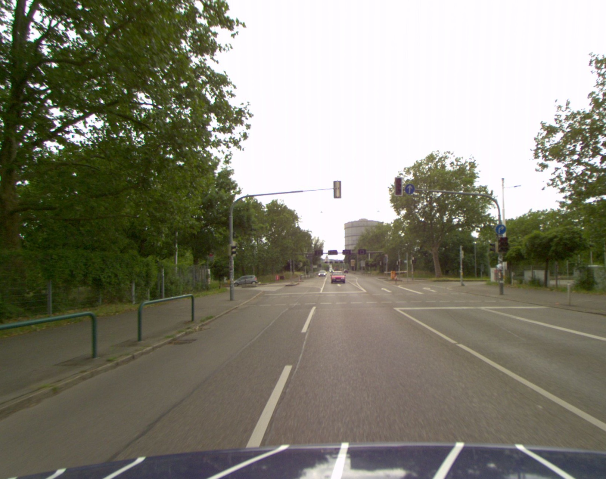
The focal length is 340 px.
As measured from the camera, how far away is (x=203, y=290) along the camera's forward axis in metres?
26.7

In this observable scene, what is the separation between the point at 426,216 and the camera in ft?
129

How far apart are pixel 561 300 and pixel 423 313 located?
26.8 ft

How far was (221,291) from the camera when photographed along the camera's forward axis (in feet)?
86.9

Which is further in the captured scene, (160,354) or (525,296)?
(525,296)

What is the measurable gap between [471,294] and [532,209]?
65943 millimetres

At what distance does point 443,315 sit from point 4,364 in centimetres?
1184

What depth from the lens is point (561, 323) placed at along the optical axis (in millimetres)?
9522

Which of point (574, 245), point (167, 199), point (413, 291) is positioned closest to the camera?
point (167, 199)

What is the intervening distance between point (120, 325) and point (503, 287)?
2449 cm

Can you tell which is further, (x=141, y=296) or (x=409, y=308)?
(x=141, y=296)

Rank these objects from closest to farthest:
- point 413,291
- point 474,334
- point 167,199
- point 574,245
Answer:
point 474,334 → point 167,199 → point 574,245 → point 413,291

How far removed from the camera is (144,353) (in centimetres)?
737

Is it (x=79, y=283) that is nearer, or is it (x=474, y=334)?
(x=474, y=334)

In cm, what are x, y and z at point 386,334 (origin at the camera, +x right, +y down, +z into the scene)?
(227, 254, 864)

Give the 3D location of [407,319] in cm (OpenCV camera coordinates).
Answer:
(372, 278, 1132)

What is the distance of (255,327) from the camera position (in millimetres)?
10429

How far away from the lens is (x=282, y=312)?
45.0ft

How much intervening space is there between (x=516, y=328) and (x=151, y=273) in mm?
16463

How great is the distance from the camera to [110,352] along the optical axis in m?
7.64

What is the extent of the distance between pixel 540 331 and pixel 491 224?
3330 centimetres

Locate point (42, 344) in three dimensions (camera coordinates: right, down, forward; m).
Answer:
(-5.95, 2.47, 8.51)

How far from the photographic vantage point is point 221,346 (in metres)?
8.05
